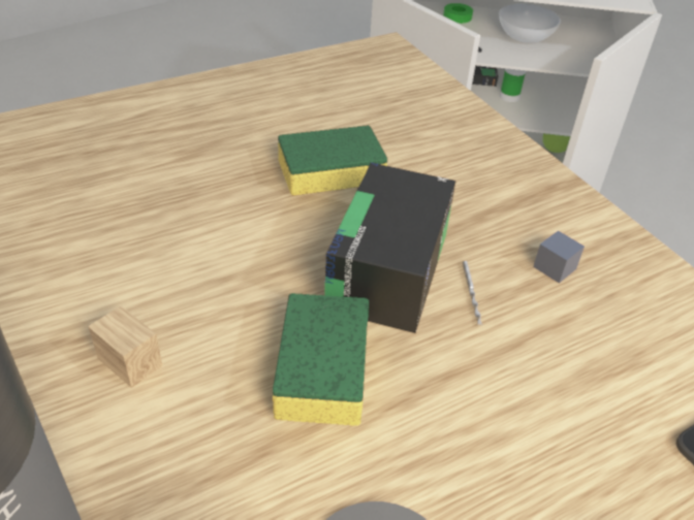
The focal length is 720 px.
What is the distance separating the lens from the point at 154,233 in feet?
2.074

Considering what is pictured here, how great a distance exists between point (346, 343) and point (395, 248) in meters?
0.082

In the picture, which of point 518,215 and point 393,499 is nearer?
point 393,499

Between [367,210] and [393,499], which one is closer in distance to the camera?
[393,499]

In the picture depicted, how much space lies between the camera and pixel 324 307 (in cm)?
53.1

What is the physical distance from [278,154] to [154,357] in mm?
272

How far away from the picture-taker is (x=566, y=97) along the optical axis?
1691mm

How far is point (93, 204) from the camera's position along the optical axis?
2.156 feet

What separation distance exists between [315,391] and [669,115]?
2.412 meters

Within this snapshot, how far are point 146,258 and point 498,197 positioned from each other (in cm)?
33.0

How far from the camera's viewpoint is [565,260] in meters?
0.591

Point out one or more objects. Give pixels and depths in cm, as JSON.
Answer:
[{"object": "box", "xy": [390, 244], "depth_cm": 54.1}, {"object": "sponge", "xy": [327, 158], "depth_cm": 67.5}]

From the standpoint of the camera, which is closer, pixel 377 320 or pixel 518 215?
pixel 377 320

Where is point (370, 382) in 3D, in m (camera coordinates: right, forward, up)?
(0.017, 0.524, -0.089)

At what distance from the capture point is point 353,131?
2.331ft

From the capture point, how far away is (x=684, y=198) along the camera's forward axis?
2152 mm

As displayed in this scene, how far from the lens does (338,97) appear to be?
816 mm

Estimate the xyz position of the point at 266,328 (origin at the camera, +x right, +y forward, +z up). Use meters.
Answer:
(-0.061, 0.557, -0.053)
